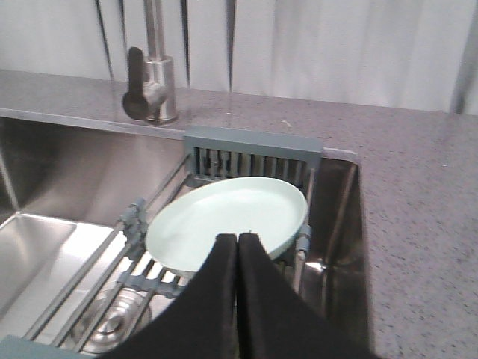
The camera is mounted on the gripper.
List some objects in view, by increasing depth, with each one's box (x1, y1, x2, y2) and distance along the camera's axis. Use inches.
- white oval plate: [146, 177, 308, 277], 17.1 in
- metal faucet: [122, 0, 177, 124], 19.7 in
- gray dish rack: [23, 126, 322, 353], 20.9 in
- stainless steel sink: [0, 118, 371, 346], 25.2 in

